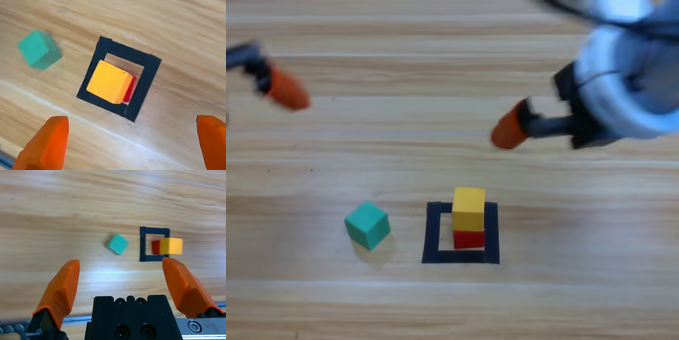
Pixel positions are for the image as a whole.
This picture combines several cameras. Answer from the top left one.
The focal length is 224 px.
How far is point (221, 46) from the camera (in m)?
0.31
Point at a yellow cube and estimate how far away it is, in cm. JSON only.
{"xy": [109, 82], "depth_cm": 26.3}
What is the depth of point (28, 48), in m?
0.33
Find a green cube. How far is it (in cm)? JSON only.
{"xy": [37, 49], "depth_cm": 32.4}
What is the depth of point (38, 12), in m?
0.37
